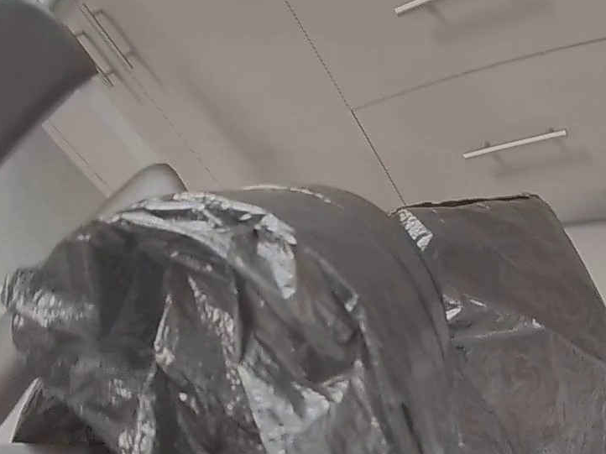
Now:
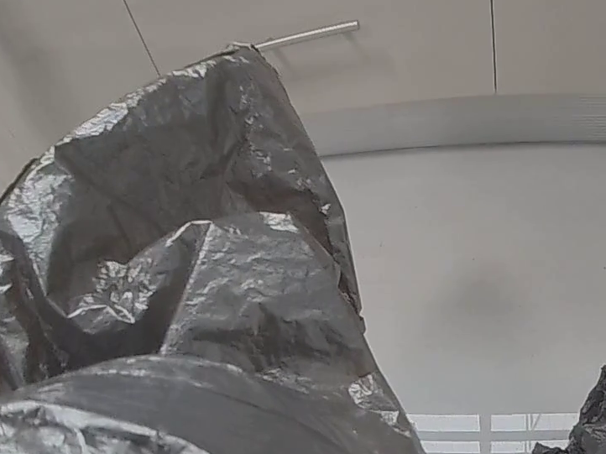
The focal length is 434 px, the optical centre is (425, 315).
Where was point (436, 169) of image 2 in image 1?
out of view
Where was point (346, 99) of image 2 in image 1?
[553, 188]
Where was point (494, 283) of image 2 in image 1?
out of view
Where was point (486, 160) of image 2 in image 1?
out of view
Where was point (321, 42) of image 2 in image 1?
[531, 144]
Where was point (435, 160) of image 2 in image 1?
out of view
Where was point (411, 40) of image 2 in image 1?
out of view
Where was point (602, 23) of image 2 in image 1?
out of view
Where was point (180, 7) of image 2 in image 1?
[405, 118]
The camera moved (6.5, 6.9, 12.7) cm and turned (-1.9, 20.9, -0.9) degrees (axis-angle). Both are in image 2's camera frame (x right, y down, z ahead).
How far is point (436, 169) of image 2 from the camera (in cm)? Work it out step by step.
In image 1: out of view, so can't triangulate
Depth: about 62.0 cm
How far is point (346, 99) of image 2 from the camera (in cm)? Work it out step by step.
In image 1: (553, 188)
Lens distortion: too large to triangulate
Depth: about 53.4 cm
